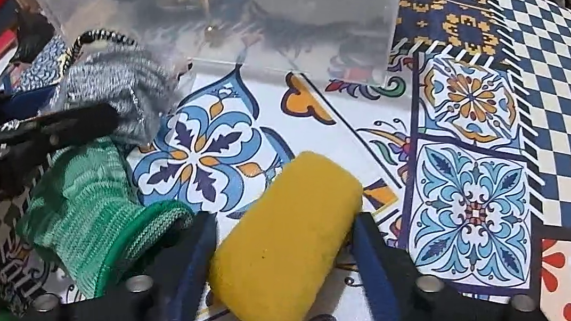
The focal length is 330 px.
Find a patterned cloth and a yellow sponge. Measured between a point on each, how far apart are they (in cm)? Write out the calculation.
Patterned cloth: pixel (451, 149), depth ≈ 14.4 cm
Yellow sponge: pixel (268, 272), depth ≈ 9.5 cm
Gap across the image ≈ 9.3 cm
Depth gap = 14.4 - 9.5 = 4.9 cm
Straight-line distance = sqrt(gap across the image^2 + depth gap^2) = sqrt(9.3^2 + 4.9^2) = 10.5 cm
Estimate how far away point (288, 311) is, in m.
0.090
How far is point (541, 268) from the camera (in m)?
0.108
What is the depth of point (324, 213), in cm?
10.6
